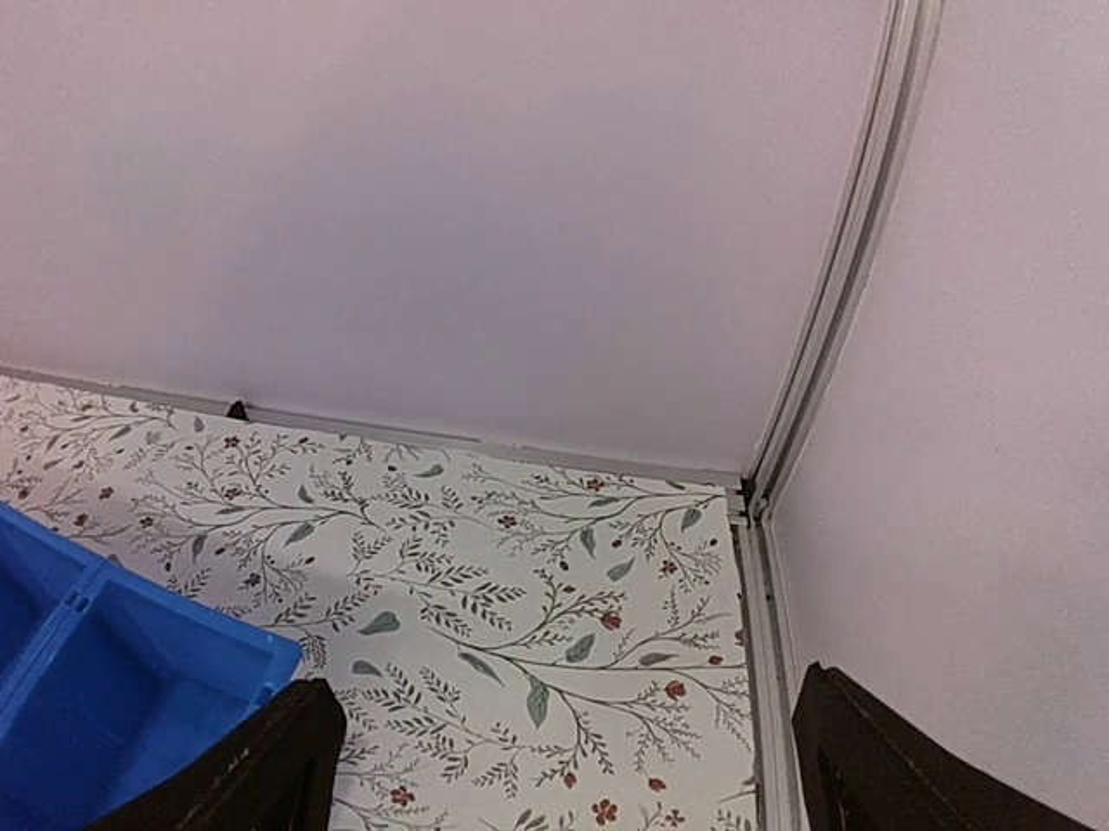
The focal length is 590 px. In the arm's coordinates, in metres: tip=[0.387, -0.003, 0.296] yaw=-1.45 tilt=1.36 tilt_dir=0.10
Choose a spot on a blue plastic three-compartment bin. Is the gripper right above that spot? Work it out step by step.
Blue plastic three-compartment bin: at (125, 676)
Where the gripper would land: below the image
Error right in the image ≈ -0.268 m
Error up in the image ≈ 0.087 m
Image right, in the arm's axes = (cos(yaw), sin(yaw)) = (cos(-1.45), sin(-1.45)) = (0.121, -0.993)
Image up, in the arm's axes = (-sin(yaw), cos(yaw)) = (0.993, 0.121)
Move = error right * image right + error up * image up = -0.268 * (0.121, -0.993) + 0.087 * (0.993, 0.121) = (0.054, 0.277) m
New position = tip + move = (0.387, -0.003) + (0.054, 0.277) = (0.441, 0.274) m
Distance to move = sqrt(0.054^2 + 0.277^2) = 0.282 m
Lined up (within 0.02 m)? 0.282 >= 0.02, so no
